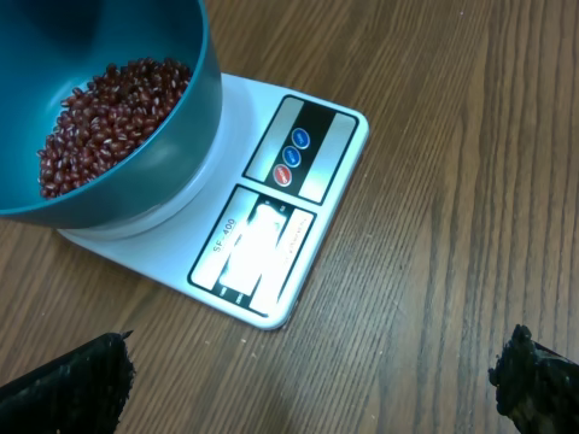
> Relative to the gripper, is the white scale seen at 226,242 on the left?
yes
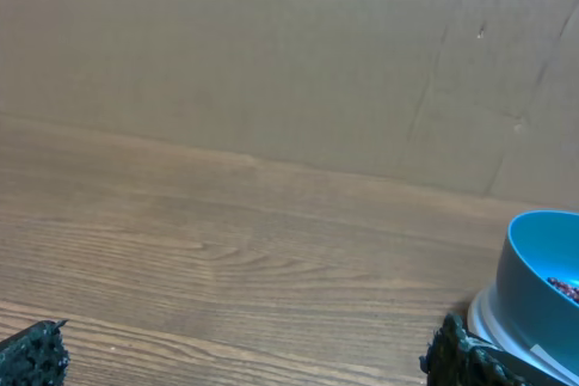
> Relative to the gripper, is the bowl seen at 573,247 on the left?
no
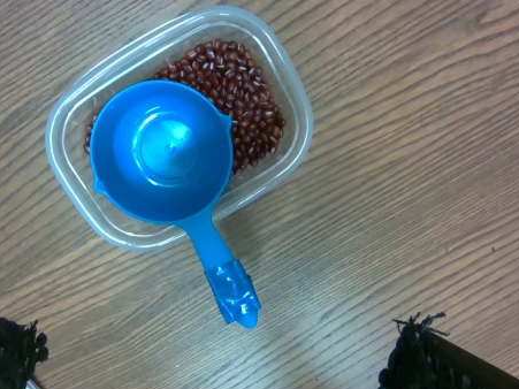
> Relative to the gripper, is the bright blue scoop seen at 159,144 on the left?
yes
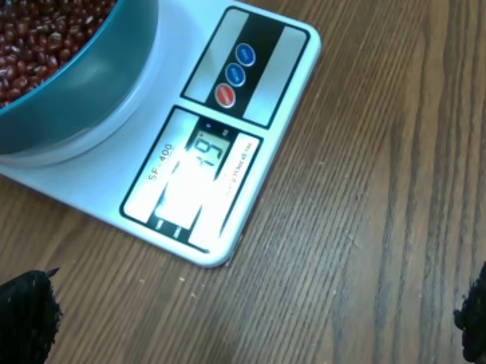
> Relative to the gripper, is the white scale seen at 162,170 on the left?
yes
